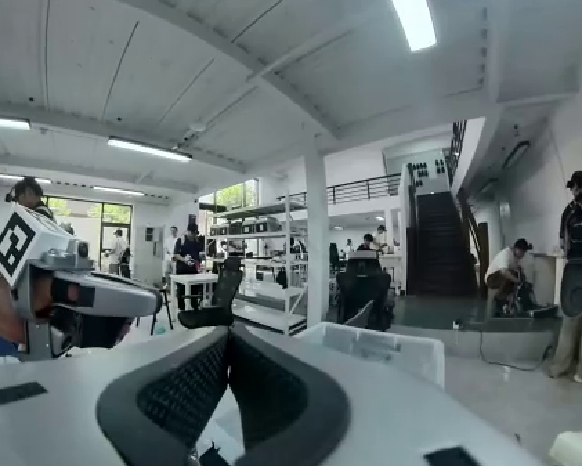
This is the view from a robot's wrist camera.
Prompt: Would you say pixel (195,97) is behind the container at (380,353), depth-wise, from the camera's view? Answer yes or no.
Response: Yes.

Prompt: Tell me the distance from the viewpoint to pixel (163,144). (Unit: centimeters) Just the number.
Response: 262.4

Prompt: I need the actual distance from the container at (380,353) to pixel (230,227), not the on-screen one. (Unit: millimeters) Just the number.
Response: 3263

